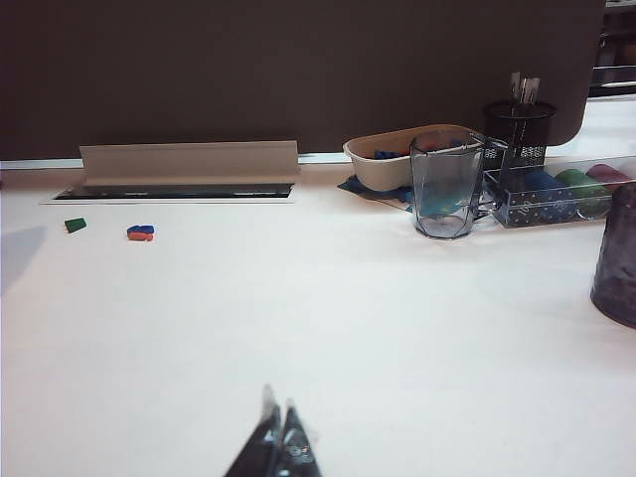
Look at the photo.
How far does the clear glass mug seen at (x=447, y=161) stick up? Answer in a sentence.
It's 9.7 centimetres tall.
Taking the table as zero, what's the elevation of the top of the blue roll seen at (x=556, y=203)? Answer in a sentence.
It reaches 4.2 centimetres.
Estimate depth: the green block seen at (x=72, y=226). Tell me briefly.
Depth: 60.5 centimetres.
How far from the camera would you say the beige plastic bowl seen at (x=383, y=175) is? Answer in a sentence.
I'd say 58.2 centimetres.
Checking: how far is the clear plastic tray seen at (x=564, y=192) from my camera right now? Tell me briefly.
Looks like 50.4 centimetres.
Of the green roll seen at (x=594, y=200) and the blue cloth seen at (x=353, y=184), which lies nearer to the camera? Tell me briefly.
Should be the green roll.
